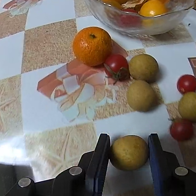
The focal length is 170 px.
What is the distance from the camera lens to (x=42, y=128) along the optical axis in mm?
145

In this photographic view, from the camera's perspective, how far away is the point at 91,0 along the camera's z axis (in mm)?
141

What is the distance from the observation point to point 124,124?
0.465 feet

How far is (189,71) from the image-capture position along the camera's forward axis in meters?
0.16

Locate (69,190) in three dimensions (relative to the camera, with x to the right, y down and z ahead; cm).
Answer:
(-1.4, 4.1, 6.7)

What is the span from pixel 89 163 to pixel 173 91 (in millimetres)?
106

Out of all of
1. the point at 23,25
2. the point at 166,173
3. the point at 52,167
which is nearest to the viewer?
the point at 166,173

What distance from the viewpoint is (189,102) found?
0.12 metres

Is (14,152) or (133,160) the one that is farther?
(14,152)

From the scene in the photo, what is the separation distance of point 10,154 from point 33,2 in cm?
20.3

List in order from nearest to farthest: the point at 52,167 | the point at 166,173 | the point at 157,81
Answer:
the point at 166,173
the point at 52,167
the point at 157,81

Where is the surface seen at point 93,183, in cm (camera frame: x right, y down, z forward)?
(-0.3, 4.0, 7.4)

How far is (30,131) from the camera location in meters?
0.14

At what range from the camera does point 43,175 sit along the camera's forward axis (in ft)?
0.43

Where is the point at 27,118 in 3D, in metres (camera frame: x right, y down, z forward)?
(-0.066, 0.018, 0.149)

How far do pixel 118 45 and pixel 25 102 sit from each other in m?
0.11

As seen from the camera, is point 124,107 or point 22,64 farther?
point 22,64

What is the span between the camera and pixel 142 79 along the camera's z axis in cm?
14.0

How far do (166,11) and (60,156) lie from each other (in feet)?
0.55

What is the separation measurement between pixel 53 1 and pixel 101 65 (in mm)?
130

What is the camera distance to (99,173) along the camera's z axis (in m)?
0.08

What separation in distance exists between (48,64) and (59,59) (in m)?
0.01

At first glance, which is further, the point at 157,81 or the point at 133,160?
the point at 157,81
